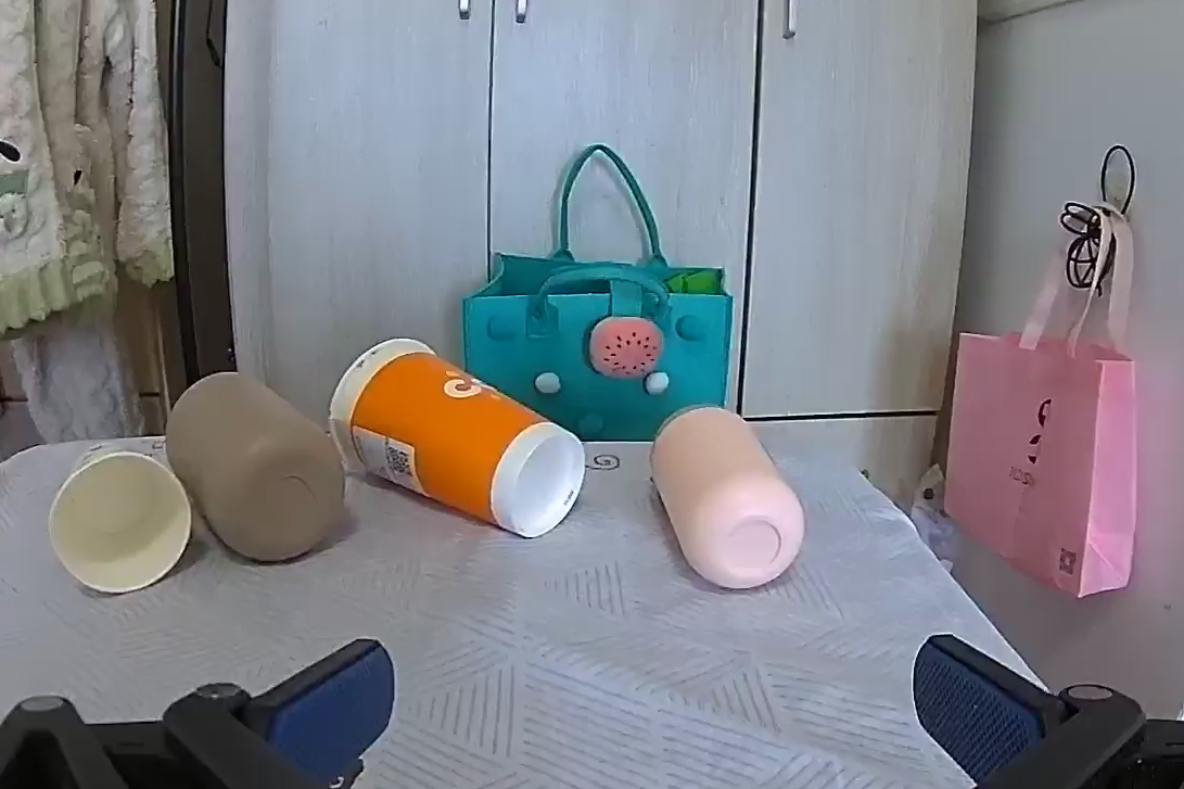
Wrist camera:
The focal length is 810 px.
teleop here, will the orange paper cup at (420, 423) fit between the pads at 3 cm open?
Answer:
no
Estimate how far from the lens the orange paper cup at (420, 423) is. Use centimeters. Leave out the unit.
Answer:
40.8
I'd like to know which is nearer the camera: the pink bag at (1041, 437) or the white paper cup at (118, 517).
Answer:
white paper cup
